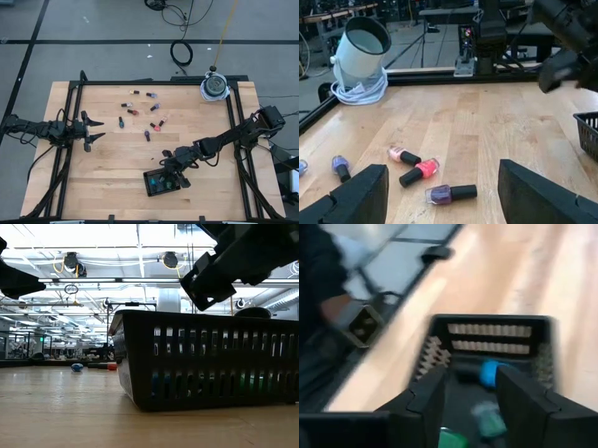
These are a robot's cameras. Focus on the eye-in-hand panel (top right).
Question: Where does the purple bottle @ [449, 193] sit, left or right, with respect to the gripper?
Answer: right

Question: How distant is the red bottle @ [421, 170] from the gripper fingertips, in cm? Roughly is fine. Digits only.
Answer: 29

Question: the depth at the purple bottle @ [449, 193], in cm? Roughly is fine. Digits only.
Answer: 34

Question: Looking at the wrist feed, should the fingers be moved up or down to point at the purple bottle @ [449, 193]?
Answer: down

